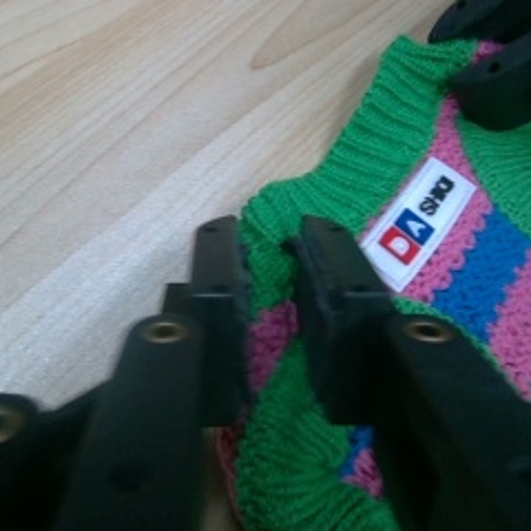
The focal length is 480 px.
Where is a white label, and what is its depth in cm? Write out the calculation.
Location: (401, 240)
Opposite edges: (393, 204), (439, 242)
Span in the image = √((439 - 393)² + (242 - 204)²) = 60 px
Physical span ≈ 1.3 cm
Distance from the camera = focal length × physical span / span in the image = 480 × 1.3 / 60 = 10.4 cm
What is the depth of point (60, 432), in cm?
6.1
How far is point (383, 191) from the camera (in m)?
0.11
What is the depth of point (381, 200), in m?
0.11
